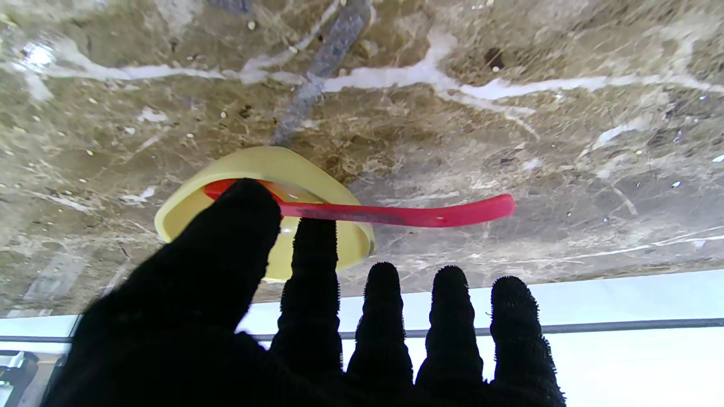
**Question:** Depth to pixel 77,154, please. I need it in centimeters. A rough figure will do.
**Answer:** 17 centimeters

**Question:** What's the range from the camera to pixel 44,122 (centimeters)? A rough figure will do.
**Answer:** 15 centimeters

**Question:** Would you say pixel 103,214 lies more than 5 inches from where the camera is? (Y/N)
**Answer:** Y

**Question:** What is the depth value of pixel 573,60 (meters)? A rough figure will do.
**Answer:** 0.13 meters

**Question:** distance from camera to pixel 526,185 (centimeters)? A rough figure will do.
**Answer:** 19 centimeters

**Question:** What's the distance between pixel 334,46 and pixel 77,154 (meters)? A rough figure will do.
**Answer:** 0.16 meters

